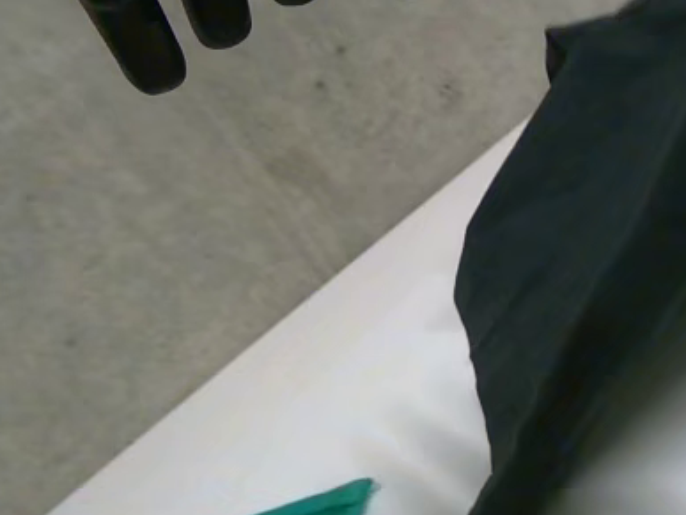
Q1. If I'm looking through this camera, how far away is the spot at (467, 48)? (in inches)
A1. Around 27.7 in.

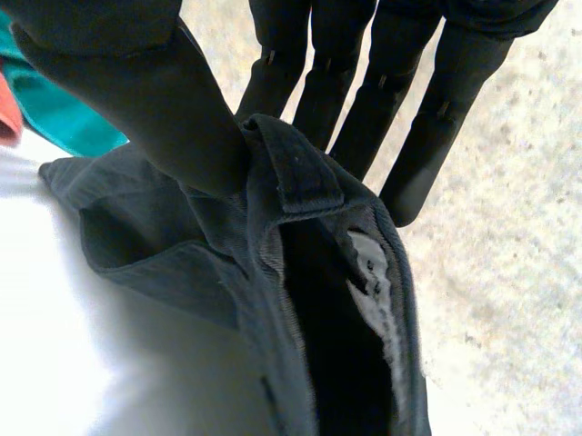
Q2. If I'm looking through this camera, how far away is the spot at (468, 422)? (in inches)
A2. Around 24.4 in.

